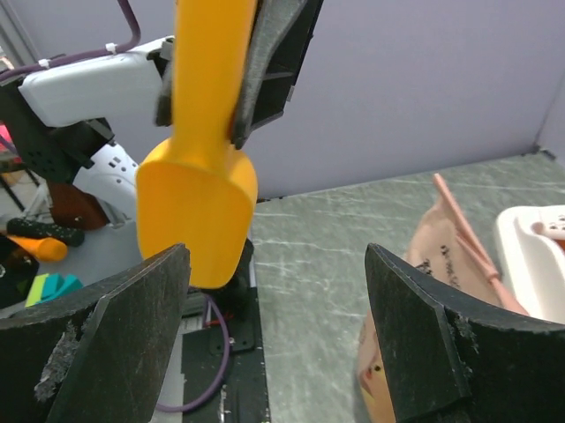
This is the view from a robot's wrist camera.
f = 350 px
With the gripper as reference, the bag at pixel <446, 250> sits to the right.
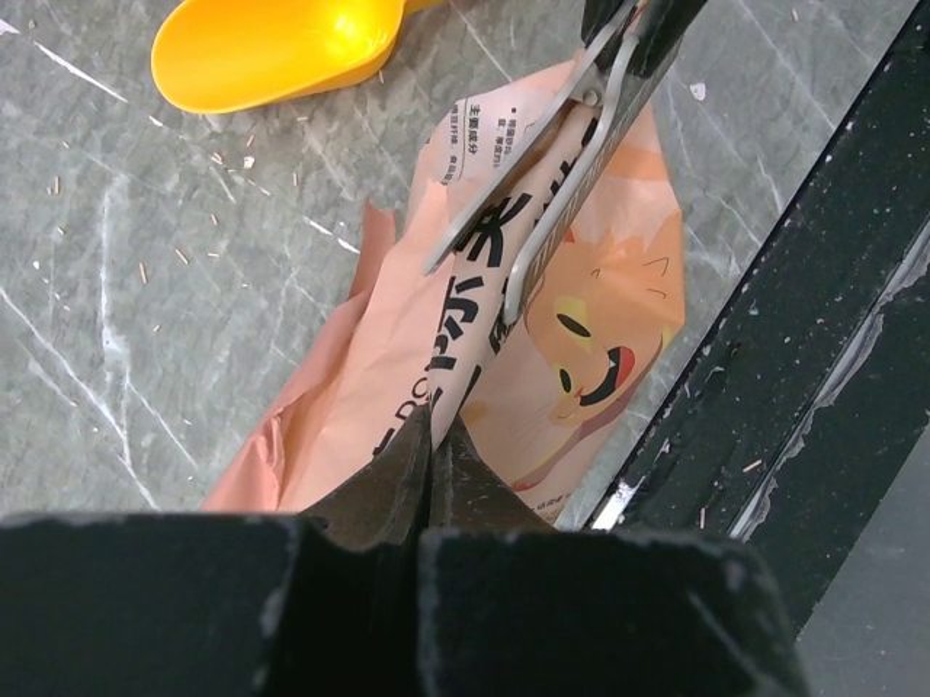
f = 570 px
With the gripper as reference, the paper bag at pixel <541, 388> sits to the right.
